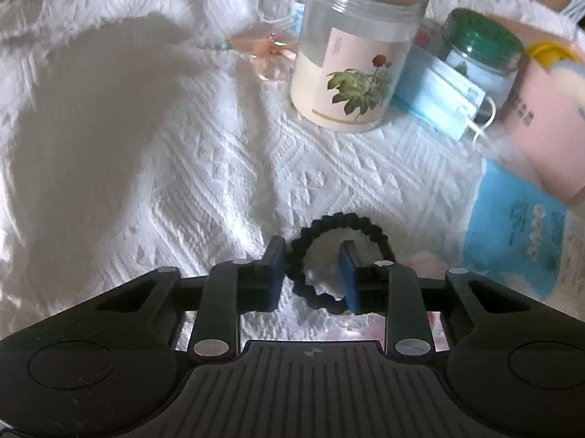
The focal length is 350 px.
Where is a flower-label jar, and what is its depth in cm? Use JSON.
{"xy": [356, 47], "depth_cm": 19.2}
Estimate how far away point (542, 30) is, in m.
0.333
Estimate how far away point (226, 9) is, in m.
0.279
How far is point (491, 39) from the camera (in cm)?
22.5
